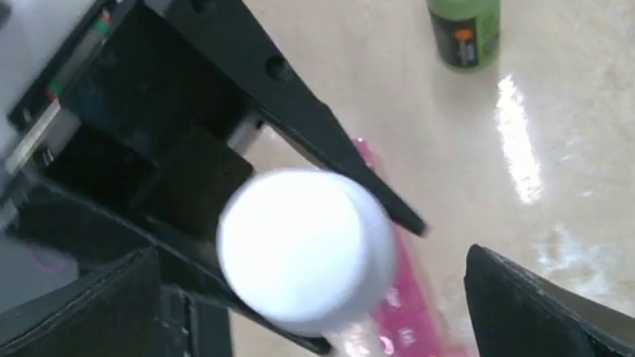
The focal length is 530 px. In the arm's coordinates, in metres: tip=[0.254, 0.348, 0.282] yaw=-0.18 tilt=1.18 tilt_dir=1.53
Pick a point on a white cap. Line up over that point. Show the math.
White cap: at (307, 250)
Going straight down, the gripper lands at: (311, 258)
Offset right in the picture ≈ 0.005 m
Offset up in the picture ≈ -0.001 m
Picture right, in the arm's axes = (cos(yaw), sin(yaw)) = (cos(-0.18), sin(-0.18)) = (0.984, -0.179)
Picture up, in the arm's axes = (-sin(yaw), cos(yaw)) = (0.179, 0.984)
Move = offset right × picture right + offset up × picture up = 0.005 × (0.984, -0.179) + (-0.001) × (0.179, 0.984) = (0.005, -0.002) m
Goal = tip + move = (0.254, 0.348) + (0.005, -0.002) = (0.259, 0.346) m
Length of the move = √(0.005² + (-0.002)²) = 0.005 m
Lined up already (within 0.02 m)? 0.005 < 0.02, so yes
